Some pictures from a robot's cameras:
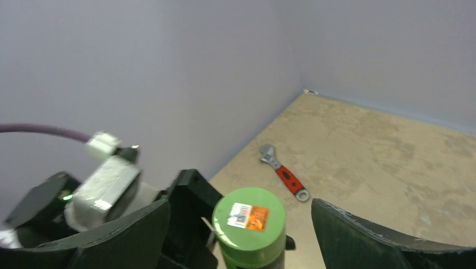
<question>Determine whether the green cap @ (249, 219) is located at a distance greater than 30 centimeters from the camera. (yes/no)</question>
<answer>no</answer>
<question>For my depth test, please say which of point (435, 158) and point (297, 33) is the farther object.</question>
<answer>point (297, 33)</answer>
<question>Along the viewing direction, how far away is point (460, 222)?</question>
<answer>44 centimeters</answer>
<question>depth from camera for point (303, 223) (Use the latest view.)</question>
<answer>57 centimeters</answer>
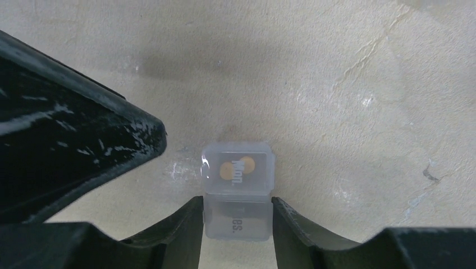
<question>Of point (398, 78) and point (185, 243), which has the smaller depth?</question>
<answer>point (185, 243)</answer>
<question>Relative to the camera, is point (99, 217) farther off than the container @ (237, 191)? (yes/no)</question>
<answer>yes</answer>
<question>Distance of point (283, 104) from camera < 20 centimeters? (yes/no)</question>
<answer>yes</answer>
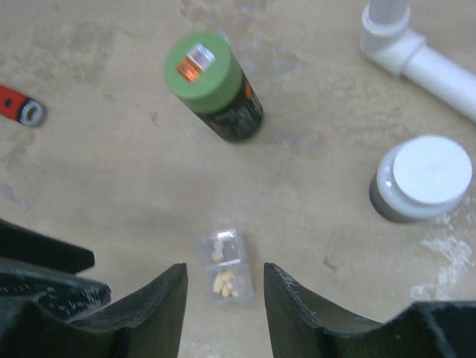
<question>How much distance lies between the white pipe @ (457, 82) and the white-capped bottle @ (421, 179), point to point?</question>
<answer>11 centimeters</answer>
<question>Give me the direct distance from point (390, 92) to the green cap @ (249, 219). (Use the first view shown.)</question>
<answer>67 centimeters</answer>
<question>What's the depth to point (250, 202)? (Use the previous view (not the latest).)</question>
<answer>14 centimeters</answer>
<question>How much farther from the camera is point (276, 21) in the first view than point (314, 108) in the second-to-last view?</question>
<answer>64 centimeters</answer>
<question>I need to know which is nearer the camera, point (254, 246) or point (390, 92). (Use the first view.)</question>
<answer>point (254, 246)</answer>
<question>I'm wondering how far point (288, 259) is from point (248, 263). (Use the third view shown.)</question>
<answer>4 centimeters</answer>
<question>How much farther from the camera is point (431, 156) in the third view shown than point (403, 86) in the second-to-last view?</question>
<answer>4 centimeters</answer>
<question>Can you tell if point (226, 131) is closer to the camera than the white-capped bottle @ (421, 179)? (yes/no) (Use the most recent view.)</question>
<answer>no</answer>
